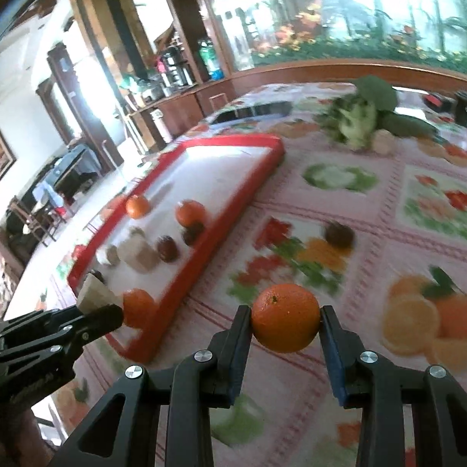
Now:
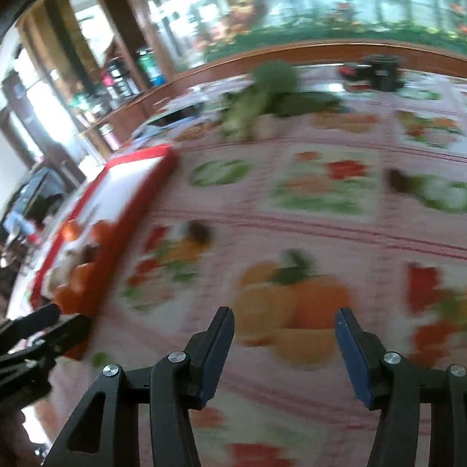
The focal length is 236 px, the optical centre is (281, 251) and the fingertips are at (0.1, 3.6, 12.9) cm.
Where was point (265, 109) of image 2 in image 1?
[375, 124]
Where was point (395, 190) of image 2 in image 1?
out of view
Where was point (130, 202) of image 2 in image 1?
[238, 188]
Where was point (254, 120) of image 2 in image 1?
[371, 133]
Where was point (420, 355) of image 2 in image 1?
out of view
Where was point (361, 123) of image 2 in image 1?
[459, 157]
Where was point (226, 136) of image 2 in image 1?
[336, 142]
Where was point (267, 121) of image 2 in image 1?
[385, 137]
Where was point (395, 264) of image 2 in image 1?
out of view
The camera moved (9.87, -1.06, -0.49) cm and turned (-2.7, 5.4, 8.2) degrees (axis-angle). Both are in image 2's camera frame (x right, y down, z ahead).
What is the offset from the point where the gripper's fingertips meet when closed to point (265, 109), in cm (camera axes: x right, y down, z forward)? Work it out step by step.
In image 1: (375, 124)
Lens distortion: too large to triangulate
Depth by eye: about 27.4 cm
Right of the camera: about -2.2 cm
Down from the camera: about -19.0 cm
From the fingertips = (right, down, depth) - fingertips = (-2.2, -19.0, 27.4) - (0.1, 3.6, 12.9) = (-2.3, -22.6, 14.5) cm
Is that point where the fingertips would close? no
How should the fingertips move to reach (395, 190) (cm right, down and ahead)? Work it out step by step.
In image 1: out of view, so can't triangulate
Depth by eye: about 18.2 cm
Right of the camera: about 9.8 cm
Down from the camera: about -5.3 cm
From the fingertips = (right, down, depth) - fingertips = (9.8, -5.3, 18.2) - (0.1, 3.6, 12.9) = (9.7, -8.9, 5.3) cm
Is that point where the fingertips would close? no
